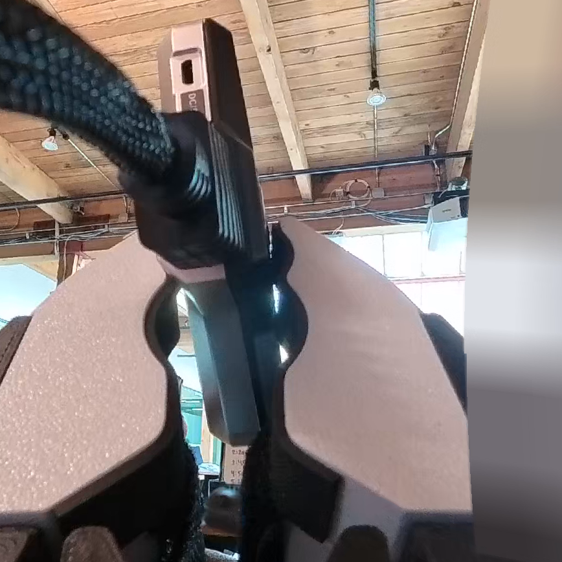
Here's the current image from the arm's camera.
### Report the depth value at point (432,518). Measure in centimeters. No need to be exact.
7cm.

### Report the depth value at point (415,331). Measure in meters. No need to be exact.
0.09m.

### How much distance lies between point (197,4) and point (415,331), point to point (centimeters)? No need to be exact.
337cm.

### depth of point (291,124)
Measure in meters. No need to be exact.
3.70m.

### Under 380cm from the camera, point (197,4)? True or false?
True.

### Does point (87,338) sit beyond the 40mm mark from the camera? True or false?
True.

